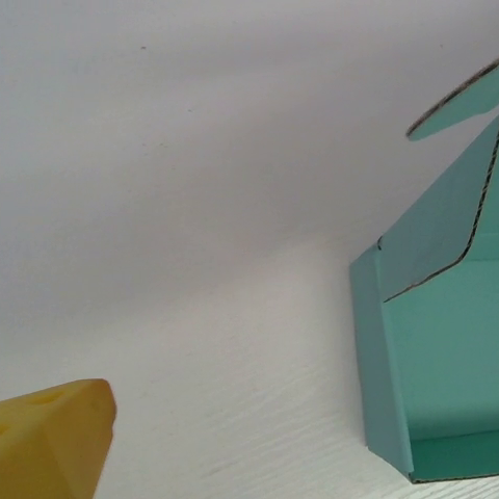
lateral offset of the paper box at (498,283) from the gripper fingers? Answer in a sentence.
The horizontal offset in the image from the tool tip to the paper box is 11.6 centimetres right.

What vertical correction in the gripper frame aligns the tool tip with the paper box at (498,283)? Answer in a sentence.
For the arm to point straight at the paper box at (498,283), its up/down shift in the end effector's frame is 5.3 centimetres down.

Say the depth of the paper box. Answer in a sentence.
The paper box appears at a camera distance of 24.2 centimetres.

